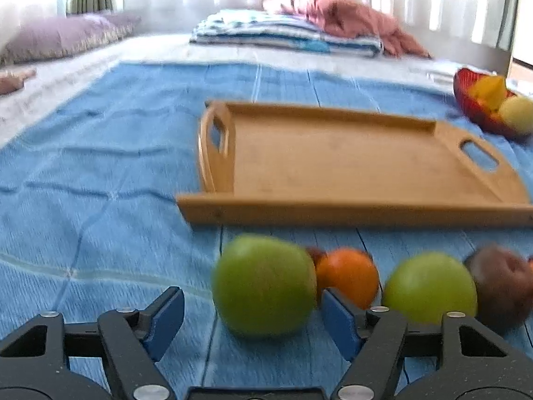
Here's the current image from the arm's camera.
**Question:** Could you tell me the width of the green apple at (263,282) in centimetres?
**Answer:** 5.3 centimetres

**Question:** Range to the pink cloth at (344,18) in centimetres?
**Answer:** 109.8 centimetres

